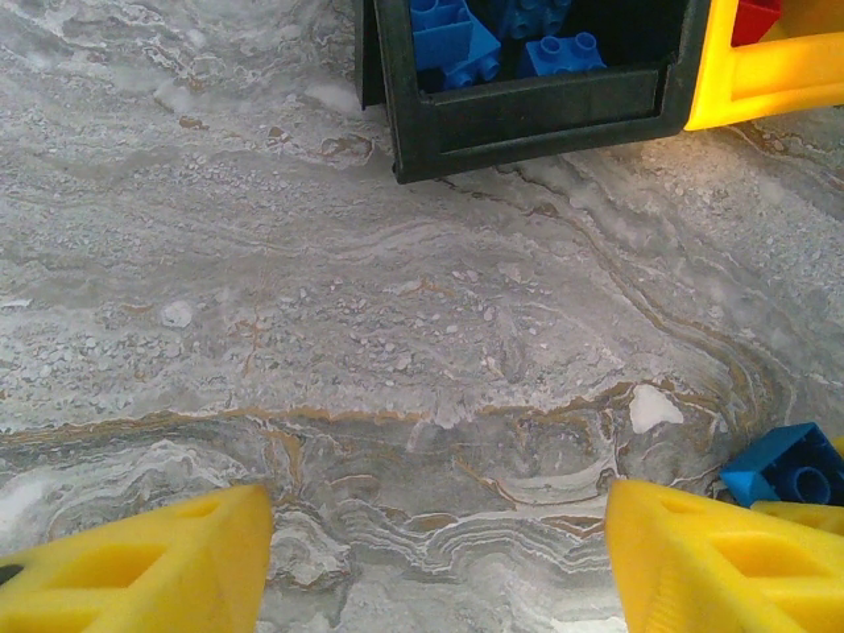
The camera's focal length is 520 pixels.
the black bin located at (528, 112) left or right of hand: Right.
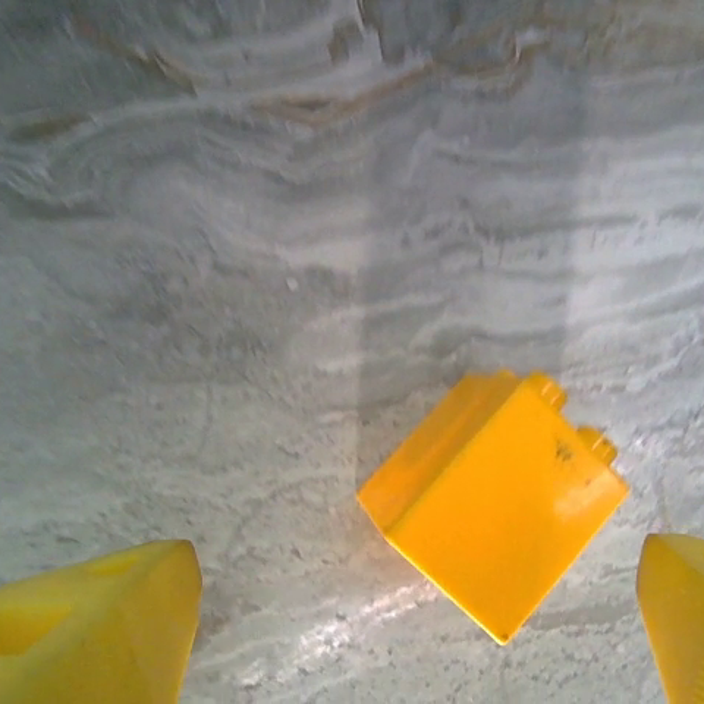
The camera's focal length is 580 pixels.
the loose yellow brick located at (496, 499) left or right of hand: Right.
